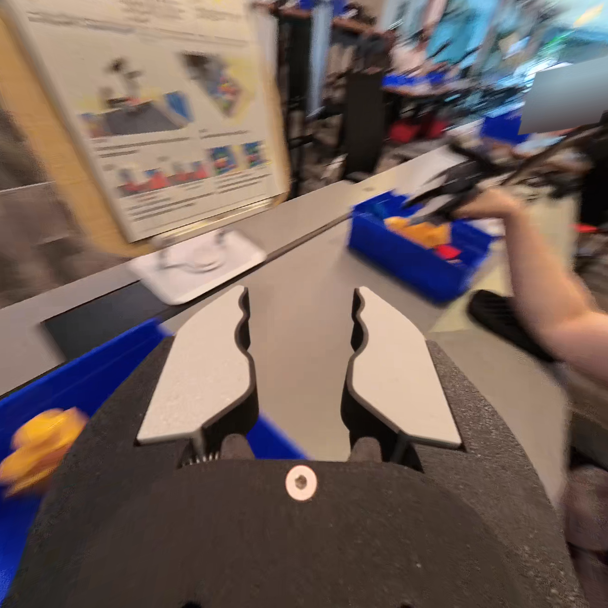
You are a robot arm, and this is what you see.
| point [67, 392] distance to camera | 262 millimeters |
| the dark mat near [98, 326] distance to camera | 399 millimeters |
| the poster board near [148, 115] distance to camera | 306 millimeters |
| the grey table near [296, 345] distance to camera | 427 millimeters |
